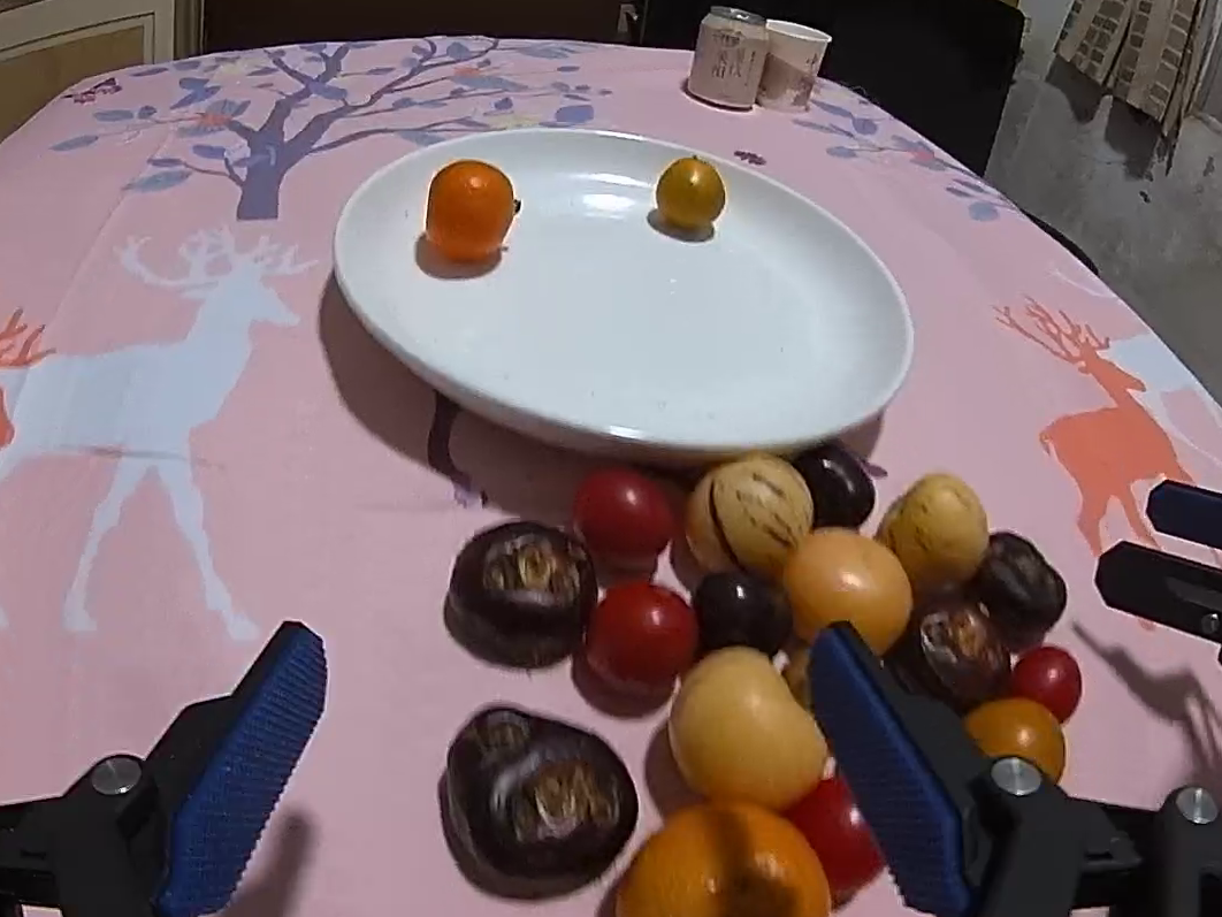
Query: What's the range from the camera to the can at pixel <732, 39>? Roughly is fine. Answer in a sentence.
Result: It's 54 cm away.
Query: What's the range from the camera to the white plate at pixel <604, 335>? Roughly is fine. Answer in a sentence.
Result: It's 30 cm away.
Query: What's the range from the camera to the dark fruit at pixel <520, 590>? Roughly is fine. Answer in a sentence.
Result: It's 19 cm away.
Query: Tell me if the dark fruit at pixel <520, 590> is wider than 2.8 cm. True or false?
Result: true
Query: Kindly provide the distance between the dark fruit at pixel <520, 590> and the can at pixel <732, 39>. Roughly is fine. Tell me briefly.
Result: approx 56 cm
